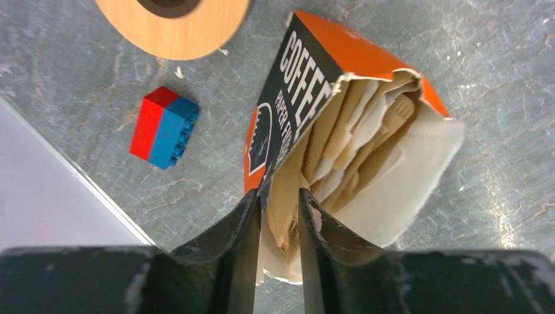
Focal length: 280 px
Input: Give the true size of the red-and-blue brick along its longest axis. Measure in centimeters. Use a full sentence.
Output: The longest visible dimension of the red-and-blue brick is 6.9 centimeters.
Input: Would a 9 centimeters slot accommodate the red-and-blue brick widthwise? (yes/no)
Output: Yes.
Input: Estimate the distance from the camera to the red-and-blue brick. Measure in centimeters. Use a full sentence.
Output: In camera coordinates, the red-and-blue brick has a depth of 24.0 centimeters.
